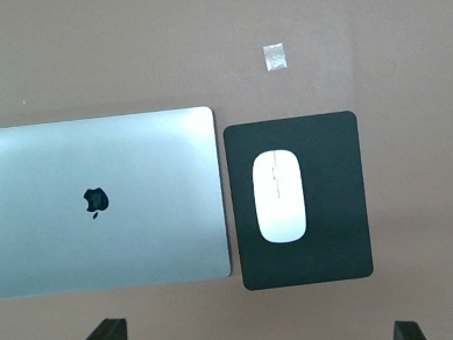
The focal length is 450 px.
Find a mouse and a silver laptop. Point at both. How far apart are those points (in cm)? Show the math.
Mouse: at (277, 176), depth ~ 54.7 cm
Silver laptop: at (98, 203), depth ~ 54.6 cm
Offset across the image ~ 22.0 cm
Depth offset = 54.7 - 54.6 = 0.1 cm
Distance = sqrt(offset across the image**2 + depth offset**2) = sqrt(22.0**2 + 0.1**2) = 22.0 cm
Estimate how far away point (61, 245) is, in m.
0.55
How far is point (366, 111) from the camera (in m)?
0.54
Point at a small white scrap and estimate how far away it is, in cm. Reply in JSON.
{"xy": [275, 54], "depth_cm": 54.0}
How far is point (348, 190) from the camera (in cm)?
55.0
